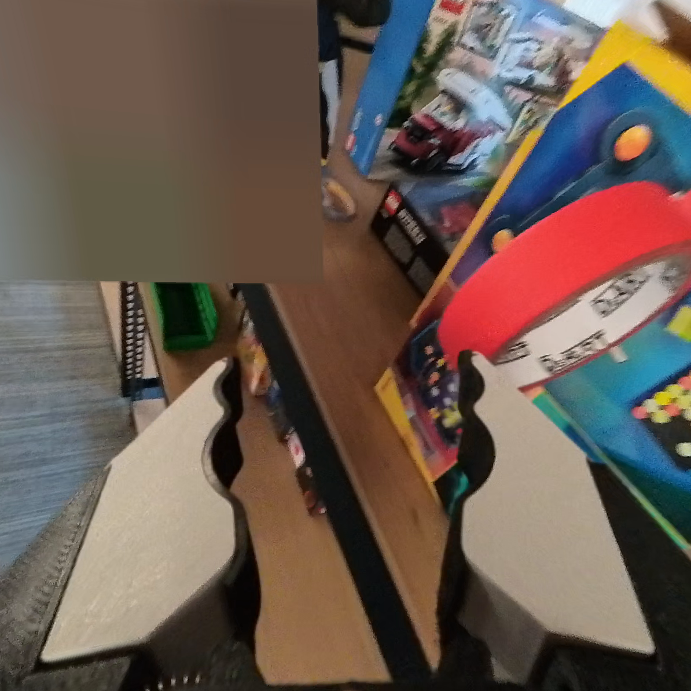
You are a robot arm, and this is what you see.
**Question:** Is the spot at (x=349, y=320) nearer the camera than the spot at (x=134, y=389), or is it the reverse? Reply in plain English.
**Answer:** The spot at (x=349, y=320), I think.

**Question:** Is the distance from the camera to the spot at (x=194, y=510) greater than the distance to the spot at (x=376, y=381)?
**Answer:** no

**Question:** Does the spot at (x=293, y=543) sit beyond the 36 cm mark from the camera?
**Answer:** yes

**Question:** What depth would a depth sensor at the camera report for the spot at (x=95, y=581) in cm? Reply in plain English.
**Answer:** Roughly 6.7 cm.

